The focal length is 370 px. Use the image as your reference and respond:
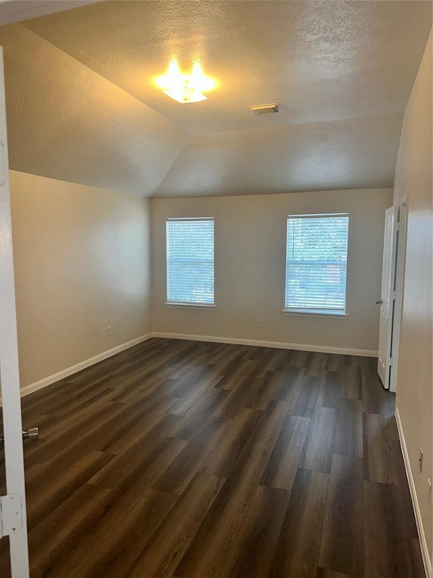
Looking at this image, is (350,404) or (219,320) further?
(219,320)

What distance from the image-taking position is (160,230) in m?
6.38

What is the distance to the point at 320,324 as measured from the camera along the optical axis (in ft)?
18.6

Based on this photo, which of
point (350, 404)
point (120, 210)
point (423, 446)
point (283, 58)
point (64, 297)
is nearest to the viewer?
point (423, 446)

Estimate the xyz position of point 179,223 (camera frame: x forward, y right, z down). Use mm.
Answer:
(6312, -621, -1105)

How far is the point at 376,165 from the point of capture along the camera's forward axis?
4.79m

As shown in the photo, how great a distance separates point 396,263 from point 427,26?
2.17m

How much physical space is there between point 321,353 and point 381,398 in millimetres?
1707

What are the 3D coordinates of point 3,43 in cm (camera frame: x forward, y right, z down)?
(247, -141, -162)

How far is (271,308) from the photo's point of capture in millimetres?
5914

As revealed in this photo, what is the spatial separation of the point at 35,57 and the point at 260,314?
173 inches

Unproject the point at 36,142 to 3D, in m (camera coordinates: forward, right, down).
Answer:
(3.55, -1.70, -1.39)

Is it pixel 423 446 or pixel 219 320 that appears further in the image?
pixel 219 320

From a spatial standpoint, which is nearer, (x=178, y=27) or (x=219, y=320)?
(x=178, y=27)

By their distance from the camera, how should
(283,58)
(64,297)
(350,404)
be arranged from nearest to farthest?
1. (283,58)
2. (350,404)
3. (64,297)

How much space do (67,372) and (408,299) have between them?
3786 millimetres

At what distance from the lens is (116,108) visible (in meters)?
3.57

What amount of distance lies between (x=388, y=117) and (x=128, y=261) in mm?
3888

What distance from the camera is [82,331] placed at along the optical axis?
479 cm

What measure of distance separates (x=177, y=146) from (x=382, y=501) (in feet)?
14.3

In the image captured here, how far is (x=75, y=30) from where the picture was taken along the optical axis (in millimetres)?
2348

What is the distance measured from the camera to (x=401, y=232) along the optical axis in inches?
149

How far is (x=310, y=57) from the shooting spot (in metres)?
2.62
